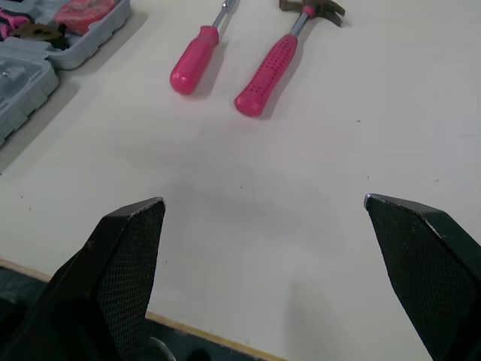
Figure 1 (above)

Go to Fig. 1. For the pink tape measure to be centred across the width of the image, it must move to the right.
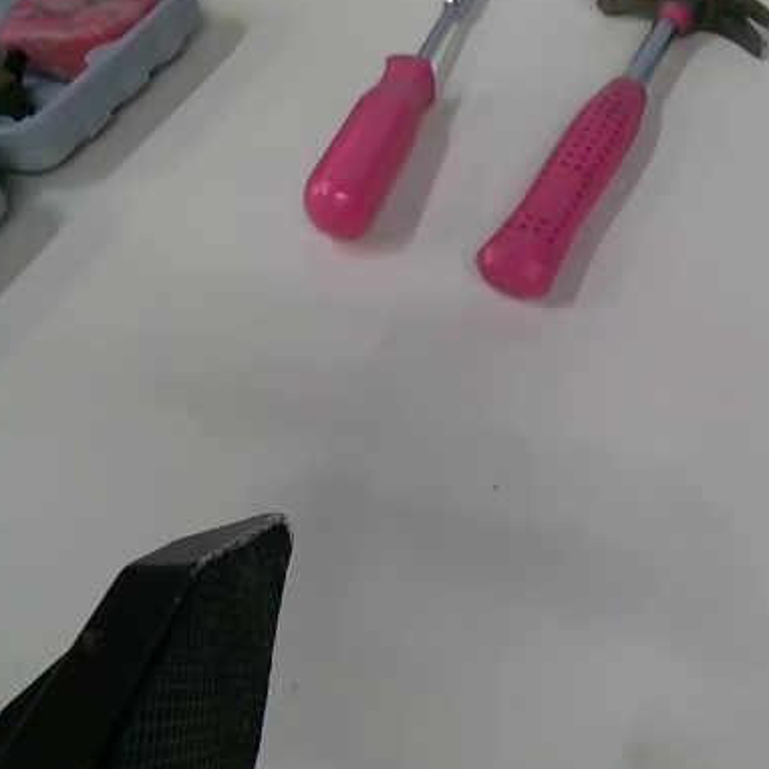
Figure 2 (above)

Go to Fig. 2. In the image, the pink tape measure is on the left.
